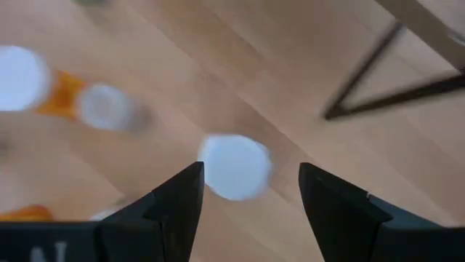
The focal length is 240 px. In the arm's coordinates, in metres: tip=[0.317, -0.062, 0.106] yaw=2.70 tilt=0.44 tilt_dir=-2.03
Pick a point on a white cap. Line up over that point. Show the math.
White cap: pixel (25, 71)
Where the gripper would land: (248, 166)
Error right in the picture ≈ -0.149 m
Error up in the picture ≈ 0.061 m
Picture right, in the arm's axes = (cos(yaw), sin(yaw)) = (cos(2.70), sin(2.70)) = (-0.904, 0.427)
Picture up, in the arm's axes = (-sin(yaw), cos(yaw)) = (-0.427, -0.904)
Move = error right × picture right + error up × picture up = -0.149 × (-0.904, 0.427) + 0.061 × (-0.427, -0.904) = (0.109, -0.119) m
New position = tip + move = (0.317, -0.062) + (0.109, -0.119) = (0.426, -0.181) m
Distance to move = √(0.109² + (-0.119)²) = 0.161 m
Lined up already (within 0.02 m)? 0.161 ≥ 0.02, so no
